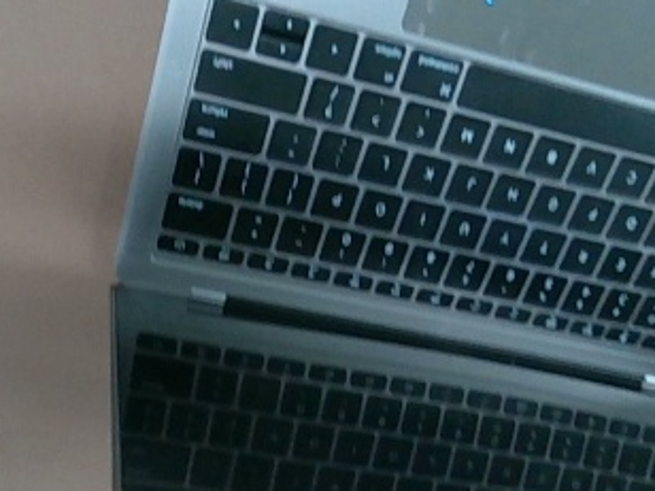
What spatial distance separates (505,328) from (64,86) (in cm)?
21.3

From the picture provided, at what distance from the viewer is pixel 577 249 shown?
1.209 ft

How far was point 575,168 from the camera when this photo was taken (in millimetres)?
354

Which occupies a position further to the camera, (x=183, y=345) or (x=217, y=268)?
(x=217, y=268)

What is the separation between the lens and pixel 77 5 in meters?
0.294

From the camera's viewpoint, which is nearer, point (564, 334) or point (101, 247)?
point (101, 247)

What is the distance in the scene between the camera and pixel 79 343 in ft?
1.116

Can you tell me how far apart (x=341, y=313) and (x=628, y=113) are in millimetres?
138

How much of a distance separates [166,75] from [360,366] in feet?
0.440

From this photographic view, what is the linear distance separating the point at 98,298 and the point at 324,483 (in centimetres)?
15.2

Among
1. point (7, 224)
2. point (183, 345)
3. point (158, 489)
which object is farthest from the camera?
point (7, 224)

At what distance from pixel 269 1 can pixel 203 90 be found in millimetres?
39

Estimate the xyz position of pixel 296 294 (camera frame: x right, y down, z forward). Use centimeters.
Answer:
(-1.4, 2.1, 34.7)

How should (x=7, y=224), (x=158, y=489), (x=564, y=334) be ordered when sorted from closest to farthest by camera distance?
(x=158, y=489) < (x=7, y=224) < (x=564, y=334)

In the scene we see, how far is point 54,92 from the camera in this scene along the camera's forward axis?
30.2 centimetres

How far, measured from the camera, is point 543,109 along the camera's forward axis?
0.341 meters

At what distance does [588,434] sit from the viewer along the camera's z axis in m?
0.330

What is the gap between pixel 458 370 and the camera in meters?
0.359

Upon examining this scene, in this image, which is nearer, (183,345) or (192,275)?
(183,345)

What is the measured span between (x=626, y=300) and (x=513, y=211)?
0.074 metres

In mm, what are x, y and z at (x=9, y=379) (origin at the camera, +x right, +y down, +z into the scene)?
(-137, 58, 339)

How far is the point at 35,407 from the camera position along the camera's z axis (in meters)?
0.346

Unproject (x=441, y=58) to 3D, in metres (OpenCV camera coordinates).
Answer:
(0.041, -0.069, 0.324)
